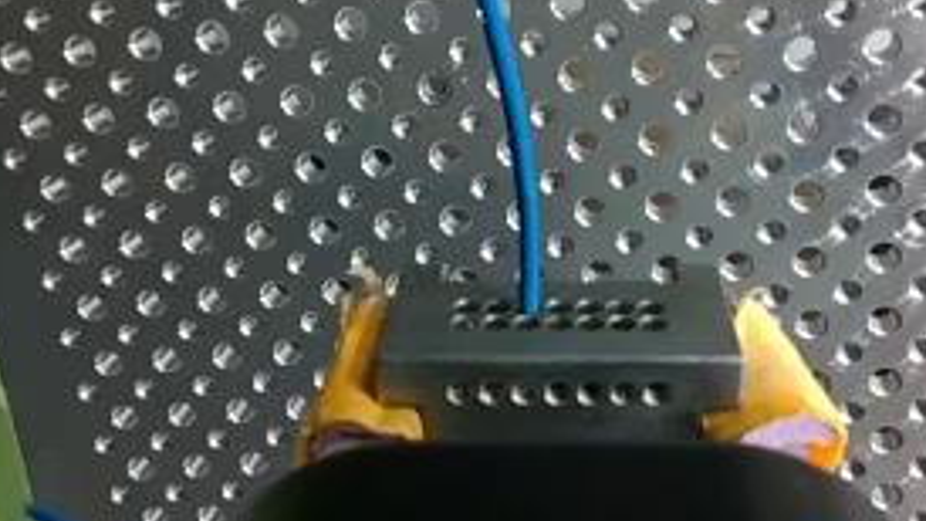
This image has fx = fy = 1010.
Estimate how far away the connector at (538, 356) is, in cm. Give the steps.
Actual size: about 4.1 cm
Edge pixels: (376, 358), (738, 354)
Size in the image = sqrt((738 - 376)^2 + (358 - 354)^2) = 362 px
Distance from the camera = focal length * actual size / size in the image = 1010 * 4.1 / 362 = 11.4 cm
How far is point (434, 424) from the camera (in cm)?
11.9
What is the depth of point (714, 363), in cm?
11.5
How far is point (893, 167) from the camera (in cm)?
27.7
